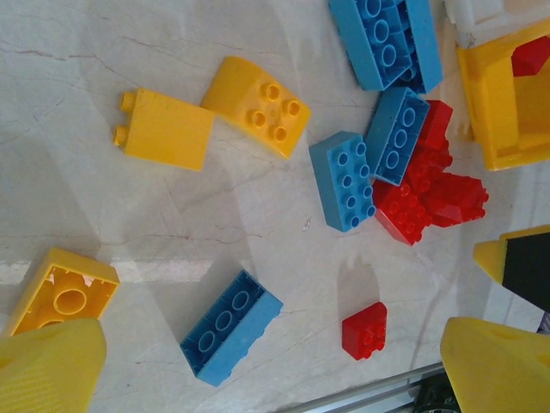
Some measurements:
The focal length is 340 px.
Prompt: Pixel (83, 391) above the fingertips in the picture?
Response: No

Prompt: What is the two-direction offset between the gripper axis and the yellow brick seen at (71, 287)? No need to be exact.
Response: Left by 9 cm, down by 3 cm

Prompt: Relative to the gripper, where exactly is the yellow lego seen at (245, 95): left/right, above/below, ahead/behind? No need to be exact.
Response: Left by 1 cm, up by 5 cm, forward by 11 cm

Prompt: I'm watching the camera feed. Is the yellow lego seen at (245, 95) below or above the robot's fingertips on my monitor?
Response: Above

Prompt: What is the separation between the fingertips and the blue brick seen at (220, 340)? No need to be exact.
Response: 12 cm

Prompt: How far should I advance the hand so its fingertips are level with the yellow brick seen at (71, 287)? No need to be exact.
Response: 5 cm

